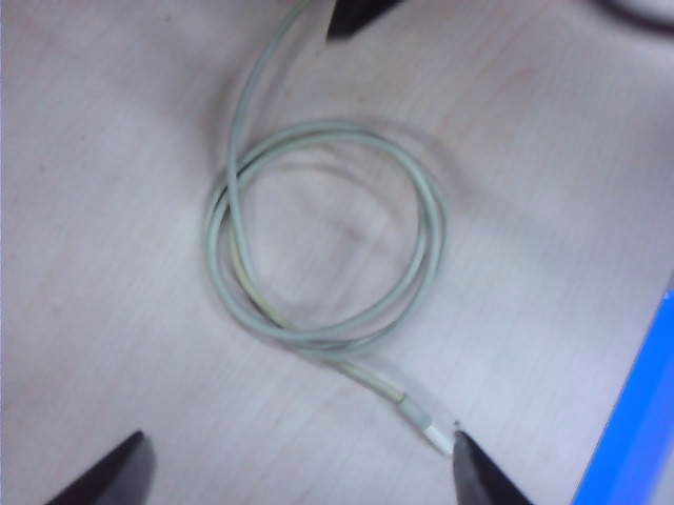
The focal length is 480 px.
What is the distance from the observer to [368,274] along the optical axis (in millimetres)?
186

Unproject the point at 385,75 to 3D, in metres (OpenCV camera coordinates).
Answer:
(0.016, -0.073, 0.197)

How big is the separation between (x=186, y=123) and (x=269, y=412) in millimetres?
112

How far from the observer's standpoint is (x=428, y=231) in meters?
0.192

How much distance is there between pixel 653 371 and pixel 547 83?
5.16 inches

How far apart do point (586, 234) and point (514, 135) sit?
52 mm

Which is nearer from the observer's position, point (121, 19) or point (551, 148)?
point (121, 19)

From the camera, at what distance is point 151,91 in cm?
17.9

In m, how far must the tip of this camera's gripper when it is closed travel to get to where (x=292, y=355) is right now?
0.083

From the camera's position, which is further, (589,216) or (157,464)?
(589,216)

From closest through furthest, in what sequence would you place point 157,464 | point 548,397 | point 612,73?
point 157,464
point 548,397
point 612,73

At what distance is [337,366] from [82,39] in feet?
0.505

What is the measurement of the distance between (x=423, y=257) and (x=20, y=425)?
0.154m

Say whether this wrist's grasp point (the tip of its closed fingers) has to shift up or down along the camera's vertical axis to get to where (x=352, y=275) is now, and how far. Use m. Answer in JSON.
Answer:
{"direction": "up", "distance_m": 0.030}

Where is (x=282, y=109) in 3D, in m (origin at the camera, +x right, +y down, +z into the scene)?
(-0.025, -0.056, 0.188)

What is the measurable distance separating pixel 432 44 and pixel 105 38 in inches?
5.04

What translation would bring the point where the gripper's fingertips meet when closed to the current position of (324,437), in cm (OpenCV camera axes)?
(0.1, 3.0, 8.1)

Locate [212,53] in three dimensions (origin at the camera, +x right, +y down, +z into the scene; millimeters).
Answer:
(-52, -77, 185)

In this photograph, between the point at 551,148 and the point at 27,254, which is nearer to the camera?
the point at 27,254

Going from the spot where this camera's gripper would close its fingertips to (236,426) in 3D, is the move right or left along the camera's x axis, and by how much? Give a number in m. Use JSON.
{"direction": "left", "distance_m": 0.030}

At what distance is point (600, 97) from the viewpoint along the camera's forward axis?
8.41 inches

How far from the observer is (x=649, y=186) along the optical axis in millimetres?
212

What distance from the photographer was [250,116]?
0.607 ft

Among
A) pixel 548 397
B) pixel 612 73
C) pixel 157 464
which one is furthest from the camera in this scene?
pixel 612 73

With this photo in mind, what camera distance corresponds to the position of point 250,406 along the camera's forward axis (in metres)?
0.173

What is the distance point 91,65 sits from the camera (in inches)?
6.95

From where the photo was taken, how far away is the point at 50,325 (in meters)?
0.165
